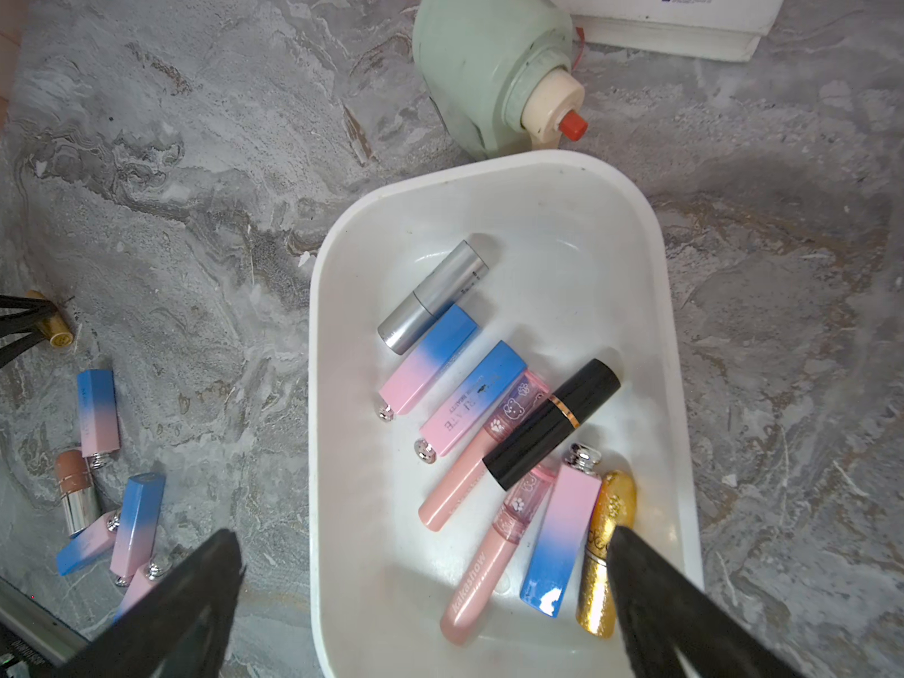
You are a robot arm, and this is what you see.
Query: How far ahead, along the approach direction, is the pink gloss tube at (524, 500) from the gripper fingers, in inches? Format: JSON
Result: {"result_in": 3}
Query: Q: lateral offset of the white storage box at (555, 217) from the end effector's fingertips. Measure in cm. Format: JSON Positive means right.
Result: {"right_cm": 7}
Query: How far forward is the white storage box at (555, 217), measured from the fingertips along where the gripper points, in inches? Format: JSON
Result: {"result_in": 6}
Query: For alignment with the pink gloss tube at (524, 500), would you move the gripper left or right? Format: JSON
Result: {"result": "right"}
